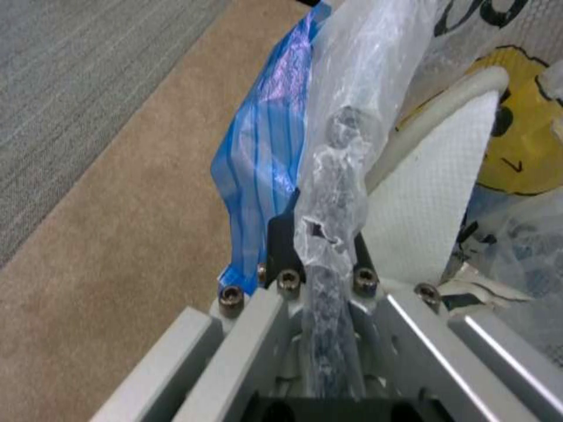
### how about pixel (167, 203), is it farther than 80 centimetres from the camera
No.

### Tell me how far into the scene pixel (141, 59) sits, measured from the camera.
It's about 69.6 centimetres away.

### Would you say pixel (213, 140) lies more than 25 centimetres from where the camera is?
Yes.

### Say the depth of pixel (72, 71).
Close to 64.6 centimetres.

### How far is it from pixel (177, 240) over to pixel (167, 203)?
Looks like 6.5 centimetres.

